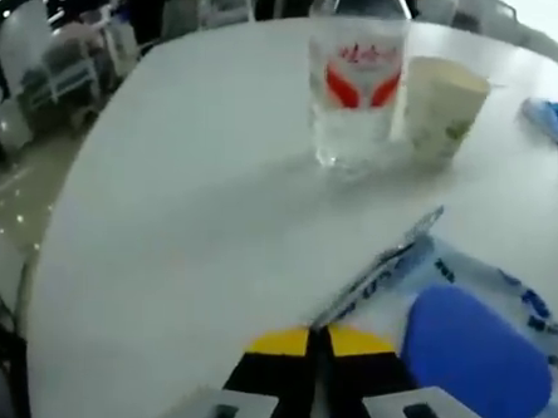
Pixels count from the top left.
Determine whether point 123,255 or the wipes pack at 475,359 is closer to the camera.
The wipes pack at 475,359.
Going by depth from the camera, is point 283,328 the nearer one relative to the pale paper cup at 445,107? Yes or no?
Yes.
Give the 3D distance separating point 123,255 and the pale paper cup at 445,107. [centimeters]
24.9 cm.
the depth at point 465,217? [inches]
6.2 in.
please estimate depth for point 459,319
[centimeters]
10.3 cm.
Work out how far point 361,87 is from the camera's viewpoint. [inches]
5.2 in.
